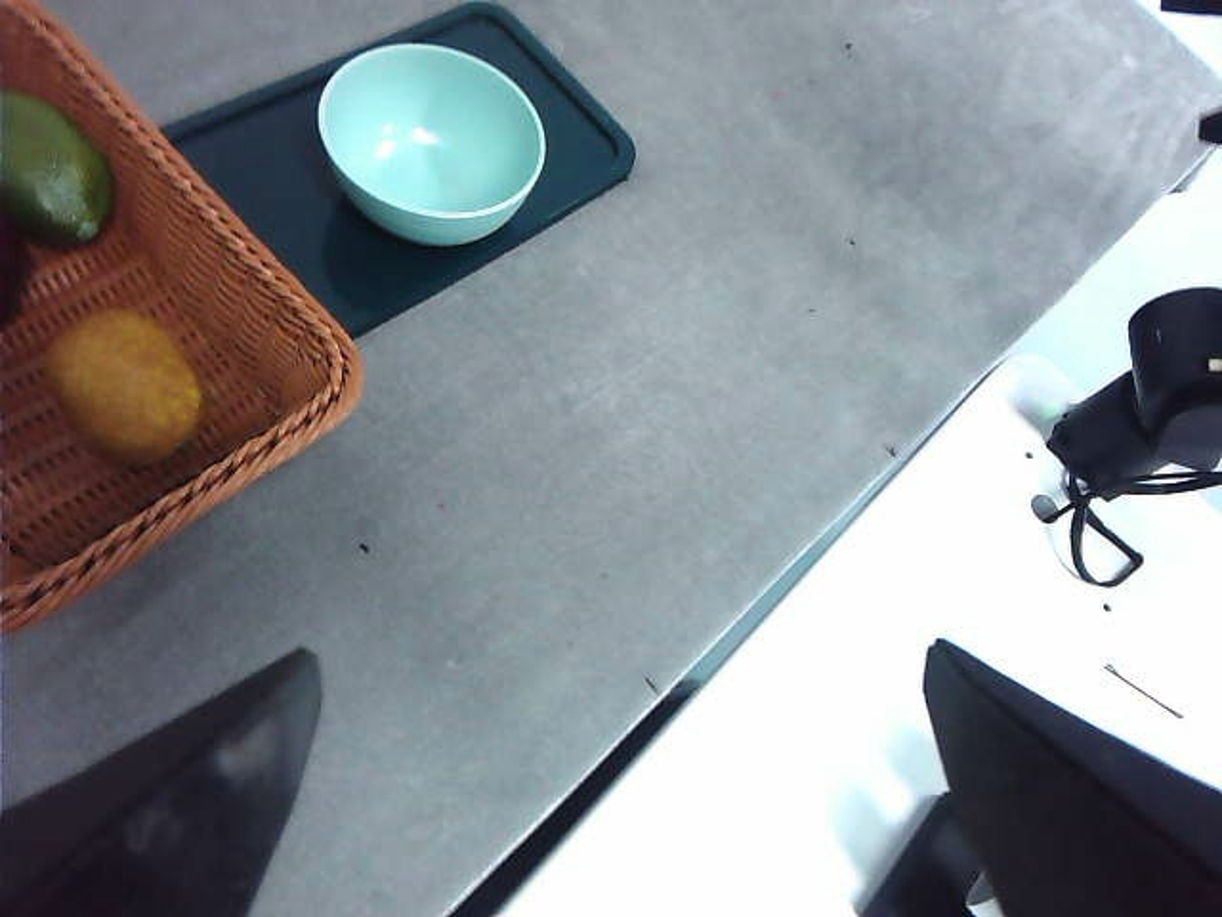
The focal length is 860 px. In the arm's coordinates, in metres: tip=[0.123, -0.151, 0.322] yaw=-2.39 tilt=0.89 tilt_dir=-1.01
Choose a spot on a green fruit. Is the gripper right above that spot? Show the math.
Green fruit: at (58, 190)
Where the gripper would land: (472, 858)
Offset right in the picture ≈ -0.219 m
Offset up in the picture ≈ 0.273 m
Picture right, in the arm's axes = (cos(yaw), sin(yaw)) = (cos(-2.39), sin(-2.39)) = (-0.731, -0.683)
Picture up, in the arm's axes = (-sin(yaw), cos(yaw)) = (0.683, -0.731)
Move = offset right × picture right + offset up × picture up = -0.219 × (-0.731, -0.683) + 0.273 × (0.683, -0.731) = (0.347, -0.050) m
New position = tip + move = (0.123, -0.151) + (0.347, -0.050) = (0.470, -0.201) m
Length of the move = √(0.347² + (-0.050)²) = 0.351 m
Lined up (within 0.02 m)? 0.351 ≥ 0.02, so no
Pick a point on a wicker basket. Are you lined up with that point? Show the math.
Wicker basket: at (176, 258)
Where the gripper would land: (472, 858)
Offset right in the picture ≈ -0.172 m
Offset up in the picture ≈ 0.266 m
Picture right, in the arm's axes = (cos(yaw), sin(yaw)) = (cos(-2.39), sin(-2.39)) = (-0.731, -0.683)
Picture up, in the arm's axes = (-sin(yaw), cos(yaw)) = (0.683, -0.731)
Move = offset right × picture right + offset up × picture up = -0.172 × (-0.731, -0.683) + 0.266 × (0.683, -0.731) = (0.307, -0.077) m
New position = tip + move = (0.123, -0.151) + (0.307, -0.077) = (0.430, -0.228) m
Length of the move = √(0.307² + (-0.077)²) = 0.317 m
Lined up (within 0.02 m)? 0.317 ≥ 0.02, so no
